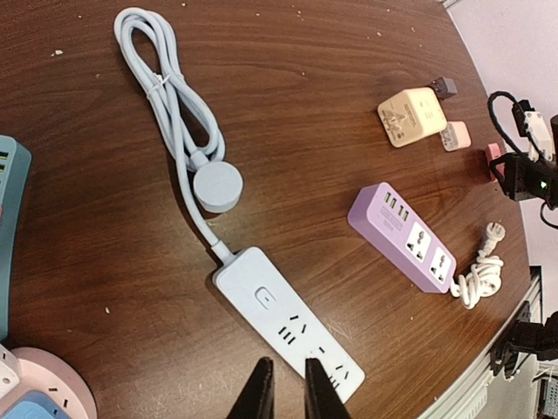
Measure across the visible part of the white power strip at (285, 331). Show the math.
Actual size: about 4.4 cm
Opposite edges: (270, 345), (310, 309)
Size in the image = sqrt((310 - 270)^2 + (345 - 309)^2) = 54 px
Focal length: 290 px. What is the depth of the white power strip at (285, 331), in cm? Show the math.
Depth = focal length * actual size / size in the image = 290 * 4.4 / 54 = 23.6 cm
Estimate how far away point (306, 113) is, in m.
0.290
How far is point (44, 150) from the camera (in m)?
0.181
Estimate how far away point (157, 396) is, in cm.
19.7
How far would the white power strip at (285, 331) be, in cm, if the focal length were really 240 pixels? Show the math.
Depth = focal length * actual size / size in the image = 240 * 4.4 / 54 = 19.6 cm
